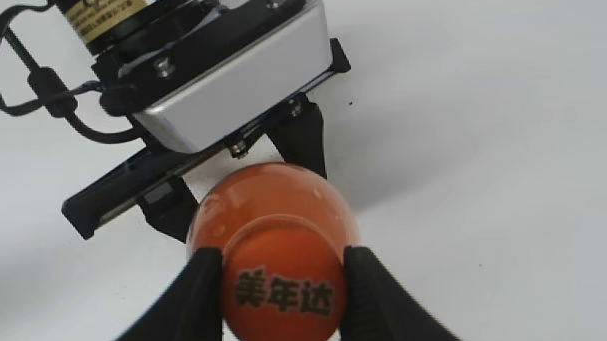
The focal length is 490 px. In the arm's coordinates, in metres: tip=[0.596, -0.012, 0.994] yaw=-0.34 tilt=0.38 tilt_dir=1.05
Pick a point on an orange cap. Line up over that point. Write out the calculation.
Orange cap: pixel (282, 295)
Spot straight below the gripper: (284, 285)
Gap right in the image ≈ -0.002 m
Gap up in the image ≈ 0.003 m
Image right, in the arm's axes = (cos(yaw), sin(yaw)) = (cos(-0.34), sin(-0.34)) = (0.943, -0.333)
Image up, in the arm's axes = (-sin(yaw), cos(yaw)) = (0.333, 0.943)
Move = gap right × image right + gap up × image up = -0.002 × (0.943, -0.333) + 0.003 × (0.333, 0.943) = (-0.001, 0.003) m
New position = tip + move = (0.596, -0.012) + (-0.001, 0.003) = (0.595, -0.009) m
Length of the move = √((-0.001)² + 0.003²) = 0.003 m
Lined up already (within 0.02 m)? 0.003 < 0.02, so yes
